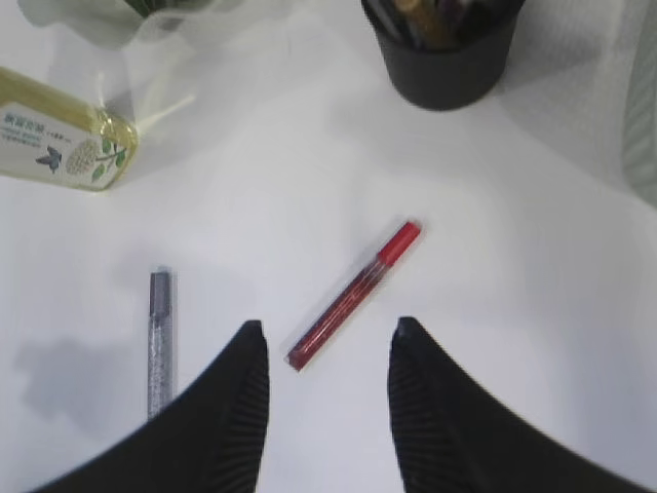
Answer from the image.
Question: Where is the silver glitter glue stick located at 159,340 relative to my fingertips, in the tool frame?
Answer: 0.117 m left; 0.153 m down; 0.203 m forward.

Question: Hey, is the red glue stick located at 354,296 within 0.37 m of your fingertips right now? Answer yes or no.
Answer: Yes.

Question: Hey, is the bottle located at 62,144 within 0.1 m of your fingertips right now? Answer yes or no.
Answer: No.

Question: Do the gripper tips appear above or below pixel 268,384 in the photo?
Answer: Above.

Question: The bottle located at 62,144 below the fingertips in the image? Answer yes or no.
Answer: No.

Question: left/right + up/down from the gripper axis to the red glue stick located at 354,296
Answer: 0.022 m right; 0.108 m down.

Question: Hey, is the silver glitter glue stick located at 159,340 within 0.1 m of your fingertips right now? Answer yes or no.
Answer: No.

